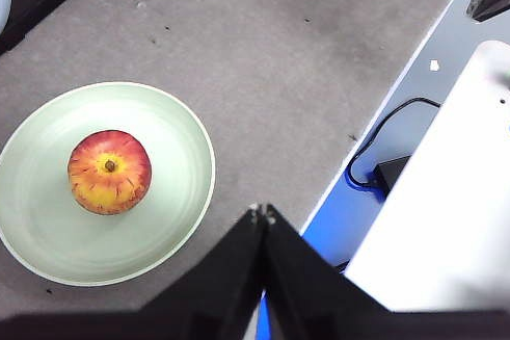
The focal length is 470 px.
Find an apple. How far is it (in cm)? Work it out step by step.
Location: (110, 172)
Edge pixels: (99, 131), (120, 212)
Apparent size = √((120 - 99)² + (212 - 131)²) = 84 px
Real size ≈ 7.7 cm
Depth = focal length · real size / apparent size = 470 · 7.7 / 84 = 43.1 cm
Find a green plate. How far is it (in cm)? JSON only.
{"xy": [71, 244], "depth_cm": 42.8}
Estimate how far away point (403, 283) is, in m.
0.42
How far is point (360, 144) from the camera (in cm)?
49.7
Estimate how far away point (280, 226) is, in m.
0.12
